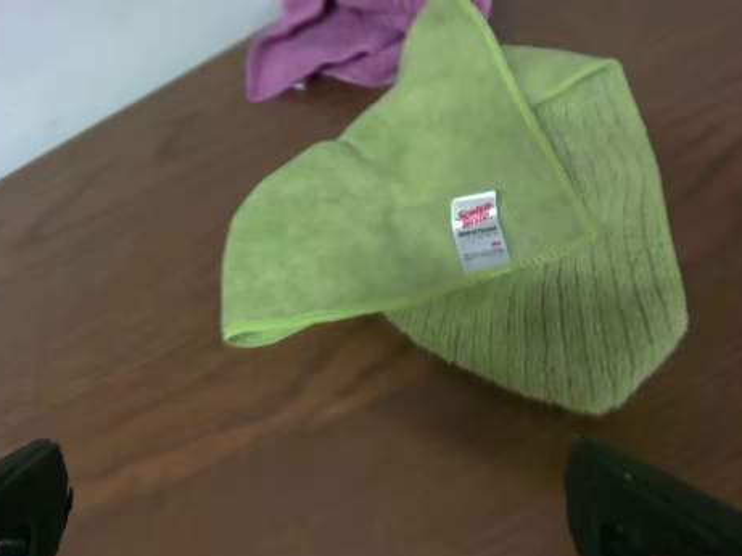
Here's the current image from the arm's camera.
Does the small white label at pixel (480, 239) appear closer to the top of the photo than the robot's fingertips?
Yes.

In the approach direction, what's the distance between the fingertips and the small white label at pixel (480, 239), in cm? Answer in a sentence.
The axial distance from the jaws to the small white label at pixel (480, 239) is 15.4 cm.

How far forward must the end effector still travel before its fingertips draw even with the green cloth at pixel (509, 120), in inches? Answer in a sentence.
Projected onto the approach axis, the distance from the fingertips to the green cloth at pixel (509, 120) comes to 8.2 in.

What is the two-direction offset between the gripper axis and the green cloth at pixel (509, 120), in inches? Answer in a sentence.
The sideways and vertical offset from the gripper's axis to the green cloth at pixel (509, 120) is 4.0 in to the right and 1.5 in up.

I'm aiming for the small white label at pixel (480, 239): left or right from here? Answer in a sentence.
Horizontally, the small white label at pixel (480, 239) is offset from the gripper to the right.

